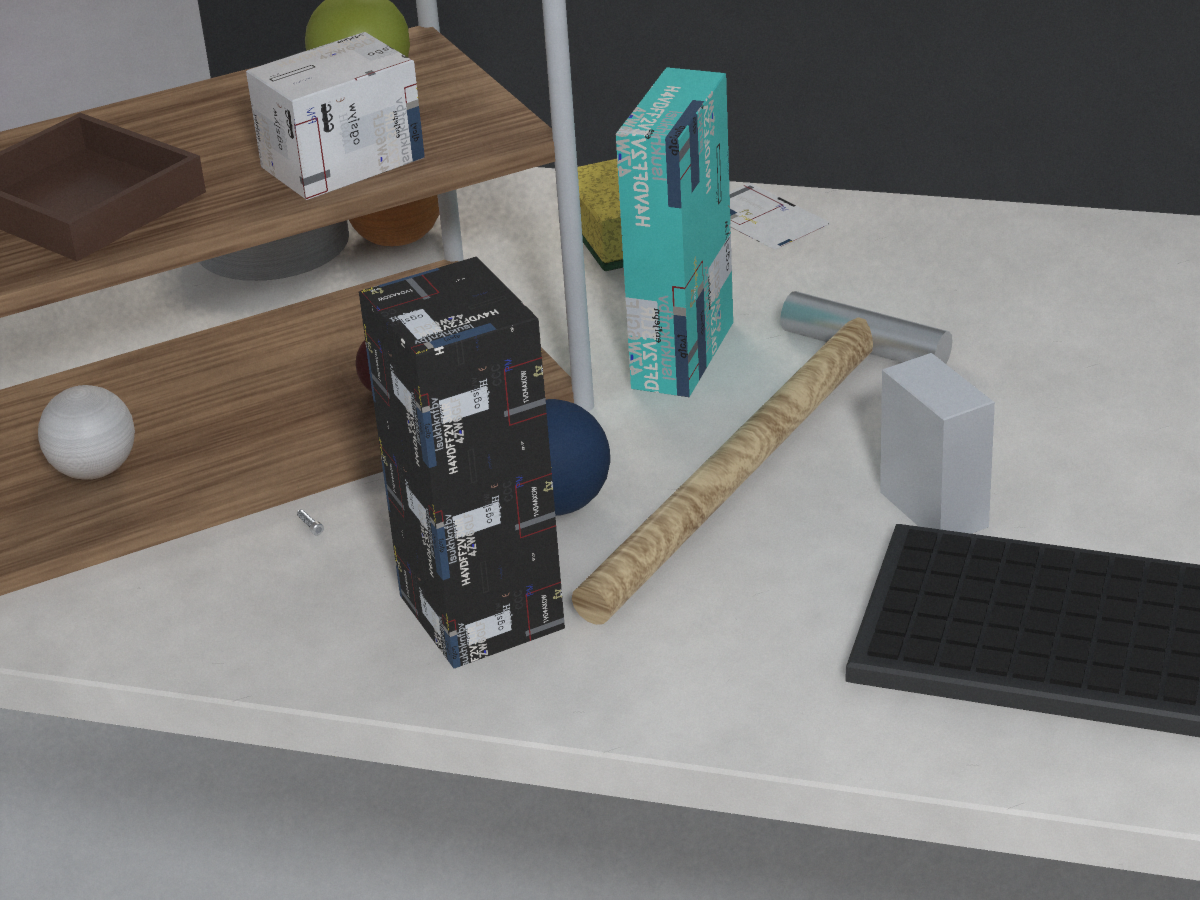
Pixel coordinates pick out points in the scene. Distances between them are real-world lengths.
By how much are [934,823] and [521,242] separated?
63.0 centimetres

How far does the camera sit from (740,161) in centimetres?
191.1

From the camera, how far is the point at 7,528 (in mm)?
1337

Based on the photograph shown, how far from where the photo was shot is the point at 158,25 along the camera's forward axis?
3655 millimetres

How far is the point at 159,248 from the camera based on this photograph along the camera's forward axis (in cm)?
124.6

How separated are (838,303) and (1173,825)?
0.479 m

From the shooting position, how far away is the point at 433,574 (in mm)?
1203

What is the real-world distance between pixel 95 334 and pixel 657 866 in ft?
2.517

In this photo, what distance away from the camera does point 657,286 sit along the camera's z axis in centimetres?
139.5

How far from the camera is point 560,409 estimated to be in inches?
51.46

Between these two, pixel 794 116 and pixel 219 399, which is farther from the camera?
pixel 794 116

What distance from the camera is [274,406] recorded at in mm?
1430

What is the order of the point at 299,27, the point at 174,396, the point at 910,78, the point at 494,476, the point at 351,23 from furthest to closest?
the point at 299,27, the point at 910,78, the point at 174,396, the point at 351,23, the point at 494,476

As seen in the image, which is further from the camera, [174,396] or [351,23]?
[174,396]

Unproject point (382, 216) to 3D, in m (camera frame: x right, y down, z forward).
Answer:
(-0.151, -0.163, 1.581)

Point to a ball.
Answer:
(86,432)

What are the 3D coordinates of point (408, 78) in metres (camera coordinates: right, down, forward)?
(-0.108, -0.210, 1.286)

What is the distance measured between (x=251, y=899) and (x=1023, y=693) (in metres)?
1.042
